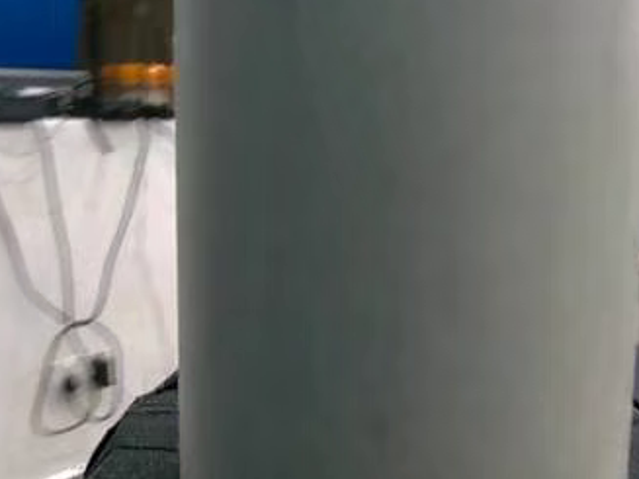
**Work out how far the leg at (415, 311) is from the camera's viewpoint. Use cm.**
5.5 centimeters

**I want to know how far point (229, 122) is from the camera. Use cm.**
5.9 centimeters

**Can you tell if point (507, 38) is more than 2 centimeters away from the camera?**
Yes

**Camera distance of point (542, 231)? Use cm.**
5.7 centimeters

